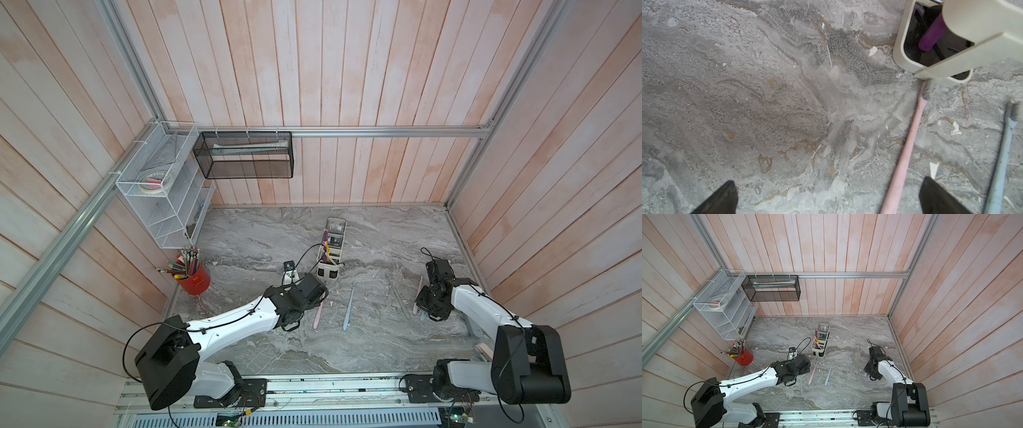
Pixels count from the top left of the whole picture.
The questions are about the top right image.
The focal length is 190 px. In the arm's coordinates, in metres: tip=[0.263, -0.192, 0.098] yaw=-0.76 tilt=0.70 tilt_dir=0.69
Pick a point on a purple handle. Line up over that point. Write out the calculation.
Purple handle: at (931, 33)
Spot straight below the gripper: (818, 157)
Offset right in the image ~ 0.107 m
Offset up in the image ~ 0.111 m
Image right, in the arm's axes = (cos(yaw), sin(yaw)) = (cos(-0.76), sin(-0.76)) = (0.725, -0.689)
Image up, in the arm's axes = (-sin(yaw), cos(yaw)) = (0.689, 0.725)
Move = offset right * image right + offset up * image up = 0.107 * (0.725, -0.689) + 0.111 * (0.689, 0.725) = (0.154, 0.007) m
New position = tip + move = (0.263, -0.192) + (0.154, 0.007) = (0.417, -0.185) m
Length of the move = sqrt(0.154**2 + 0.007**2) = 0.154 m
Lined up before moving (within 0.02 m)? 0.154 >= 0.02, so no
